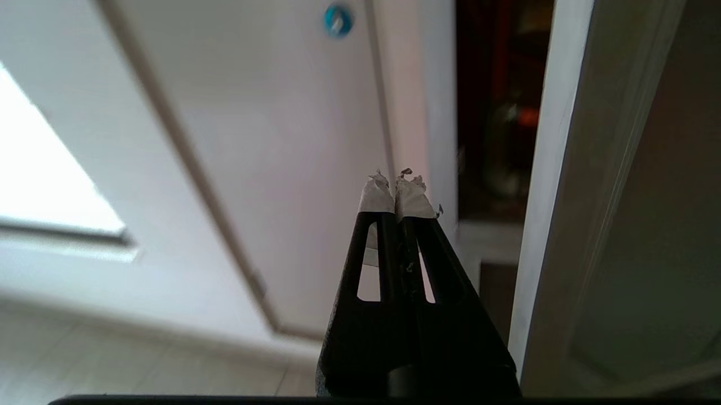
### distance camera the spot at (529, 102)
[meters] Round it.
~0.48 m

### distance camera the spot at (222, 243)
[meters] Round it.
~1.08 m

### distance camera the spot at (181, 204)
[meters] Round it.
~1.02 m

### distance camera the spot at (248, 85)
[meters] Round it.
~0.75 m

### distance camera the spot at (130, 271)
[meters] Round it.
~1.38 m

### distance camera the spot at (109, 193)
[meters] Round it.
~1.08 m

